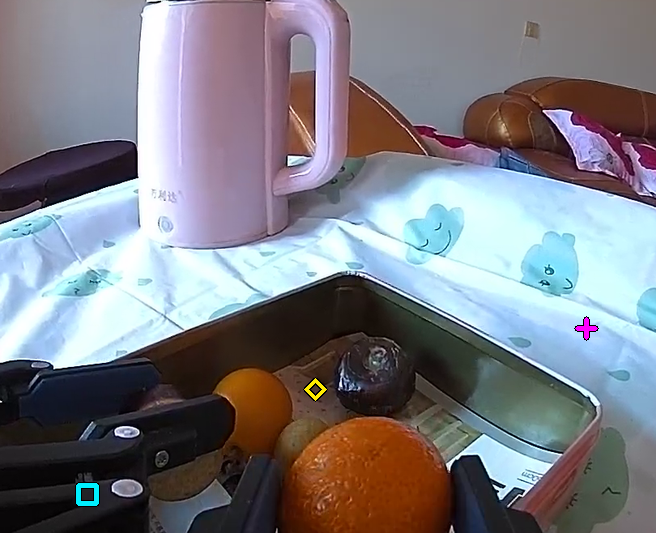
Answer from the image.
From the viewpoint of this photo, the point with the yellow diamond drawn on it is 240 millimeters away.
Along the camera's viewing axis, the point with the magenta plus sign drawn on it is 288 millimeters out.
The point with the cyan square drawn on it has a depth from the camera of 84 millimeters.
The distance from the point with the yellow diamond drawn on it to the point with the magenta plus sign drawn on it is 181 millimeters.
